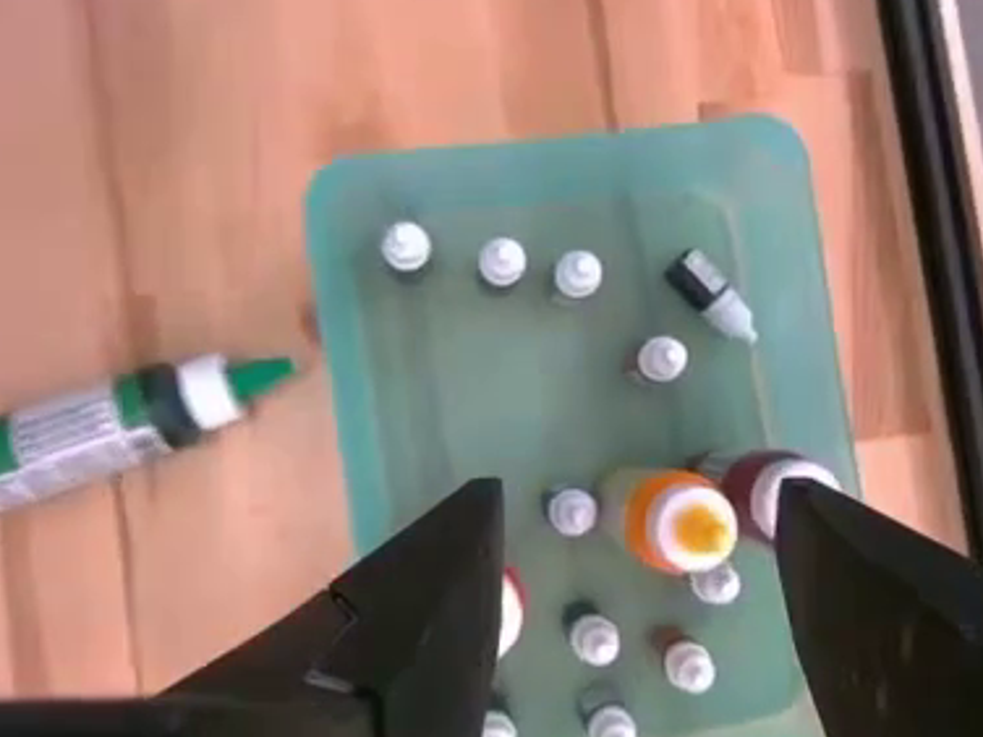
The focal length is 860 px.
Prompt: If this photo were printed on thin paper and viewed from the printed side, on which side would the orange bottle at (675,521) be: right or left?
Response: Right.

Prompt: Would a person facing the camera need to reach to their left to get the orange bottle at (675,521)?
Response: Yes.

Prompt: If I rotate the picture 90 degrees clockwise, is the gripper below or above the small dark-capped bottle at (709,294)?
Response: Above.

